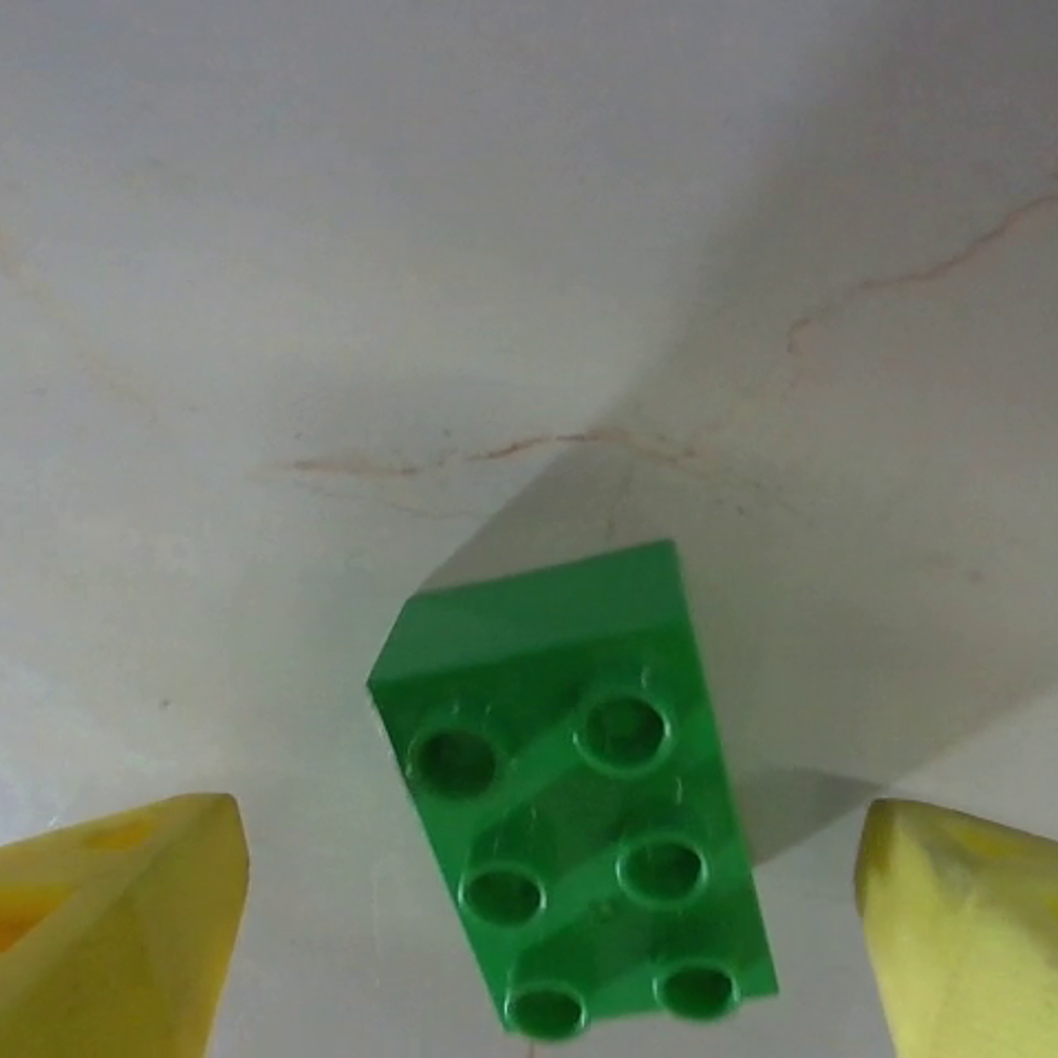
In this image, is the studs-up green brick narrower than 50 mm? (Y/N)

Y

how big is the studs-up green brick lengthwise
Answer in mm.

about 48 mm

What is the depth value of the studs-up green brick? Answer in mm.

about 81 mm

